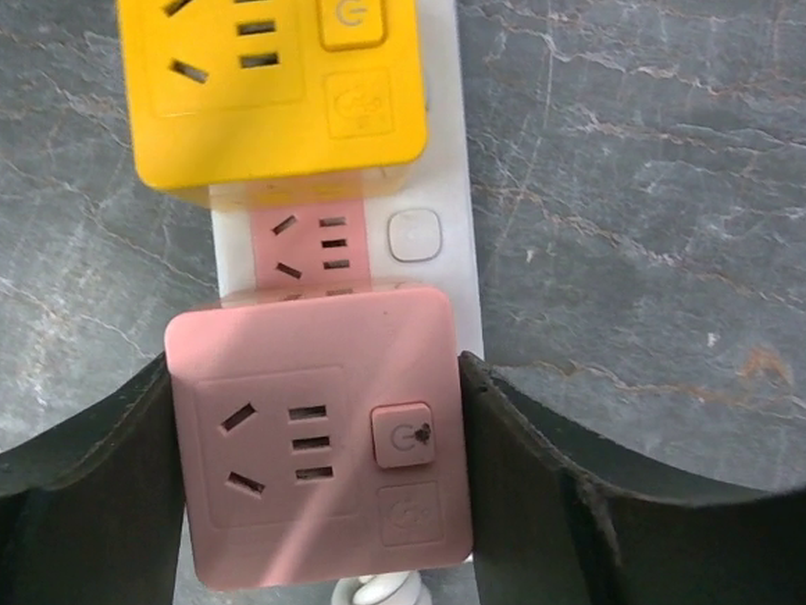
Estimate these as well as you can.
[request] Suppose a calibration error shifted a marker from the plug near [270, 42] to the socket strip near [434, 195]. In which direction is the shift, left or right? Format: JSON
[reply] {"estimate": "right"}
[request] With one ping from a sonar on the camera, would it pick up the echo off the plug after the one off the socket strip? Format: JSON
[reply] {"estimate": "no"}
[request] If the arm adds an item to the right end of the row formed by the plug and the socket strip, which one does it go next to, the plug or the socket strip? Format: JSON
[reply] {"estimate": "the socket strip"}
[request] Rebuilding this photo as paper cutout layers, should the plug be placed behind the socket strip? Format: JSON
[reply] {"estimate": "no"}
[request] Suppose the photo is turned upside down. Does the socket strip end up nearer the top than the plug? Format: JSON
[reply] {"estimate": "yes"}
